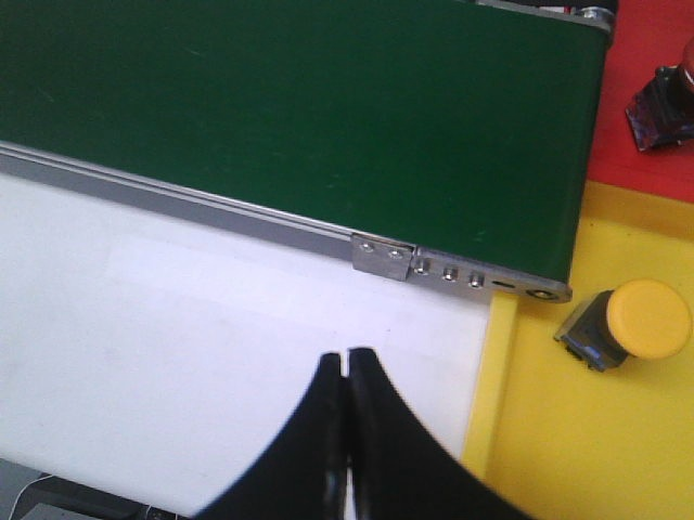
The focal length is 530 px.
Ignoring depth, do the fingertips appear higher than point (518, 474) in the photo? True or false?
true
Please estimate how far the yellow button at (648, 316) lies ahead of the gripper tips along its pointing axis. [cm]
12.8 cm
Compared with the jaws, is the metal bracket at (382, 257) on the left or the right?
right
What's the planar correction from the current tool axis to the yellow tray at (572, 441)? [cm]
right: 12.5 cm and down: 13.9 cm
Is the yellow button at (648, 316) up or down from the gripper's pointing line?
down
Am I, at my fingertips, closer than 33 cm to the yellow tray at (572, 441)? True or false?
true
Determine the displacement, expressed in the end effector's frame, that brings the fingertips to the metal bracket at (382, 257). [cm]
right: 1.7 cm, down: 3.7 cm and forward: 17.5 cm
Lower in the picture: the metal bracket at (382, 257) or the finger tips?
the finger tips
